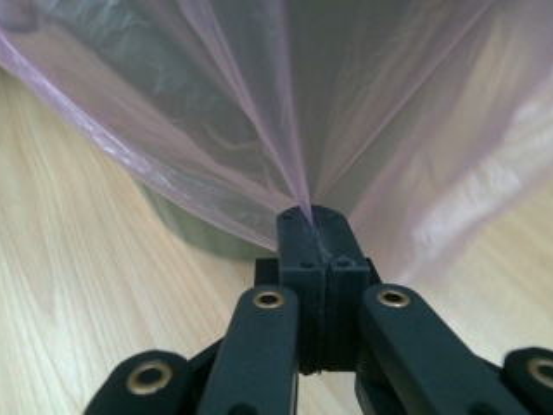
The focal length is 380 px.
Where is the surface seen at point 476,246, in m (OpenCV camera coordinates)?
(0.117, 0.023, 0.220)

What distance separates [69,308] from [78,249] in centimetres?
3.4

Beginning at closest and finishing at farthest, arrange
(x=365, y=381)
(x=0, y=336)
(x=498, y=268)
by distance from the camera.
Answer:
(x=365, y=381) → (x=0, y=336) → (x=498, y=268)

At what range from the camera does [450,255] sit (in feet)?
0.707

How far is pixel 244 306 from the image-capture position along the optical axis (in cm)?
6.8

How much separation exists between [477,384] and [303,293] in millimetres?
36

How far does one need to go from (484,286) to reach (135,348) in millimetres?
184

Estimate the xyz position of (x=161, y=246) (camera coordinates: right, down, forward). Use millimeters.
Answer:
(-65, 22, 211)

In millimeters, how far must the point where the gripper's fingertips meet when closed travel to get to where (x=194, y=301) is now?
104

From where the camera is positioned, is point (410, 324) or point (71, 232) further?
point (71, 232)

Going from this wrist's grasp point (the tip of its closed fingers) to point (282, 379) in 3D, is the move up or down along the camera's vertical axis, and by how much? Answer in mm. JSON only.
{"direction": "down", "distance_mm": 17}

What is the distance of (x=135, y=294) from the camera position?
194 millimetres

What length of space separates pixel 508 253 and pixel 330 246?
0.179 m

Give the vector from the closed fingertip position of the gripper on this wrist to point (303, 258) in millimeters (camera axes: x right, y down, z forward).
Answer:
(-3, 5, -30)

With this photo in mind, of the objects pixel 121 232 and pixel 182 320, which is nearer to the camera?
pixel 182 320

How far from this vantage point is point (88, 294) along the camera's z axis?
0.635 ft

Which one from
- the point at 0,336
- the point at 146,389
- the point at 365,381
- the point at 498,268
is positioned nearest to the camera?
the point at 146,389

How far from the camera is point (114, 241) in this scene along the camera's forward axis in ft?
0.698

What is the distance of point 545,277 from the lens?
8.23 inches

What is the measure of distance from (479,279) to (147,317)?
0.586 feet

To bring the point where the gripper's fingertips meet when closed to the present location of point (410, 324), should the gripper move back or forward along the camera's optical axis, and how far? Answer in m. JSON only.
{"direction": "back", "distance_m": 0.050}

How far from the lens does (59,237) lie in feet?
0.698

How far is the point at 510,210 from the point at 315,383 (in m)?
0.165

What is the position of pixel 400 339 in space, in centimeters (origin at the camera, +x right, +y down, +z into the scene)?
(1.9, 2.1, 5.9)

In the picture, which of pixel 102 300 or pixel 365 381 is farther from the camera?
pixel 102 300

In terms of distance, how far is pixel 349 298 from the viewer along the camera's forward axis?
78 millimetres

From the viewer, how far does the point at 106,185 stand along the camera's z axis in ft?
0.774
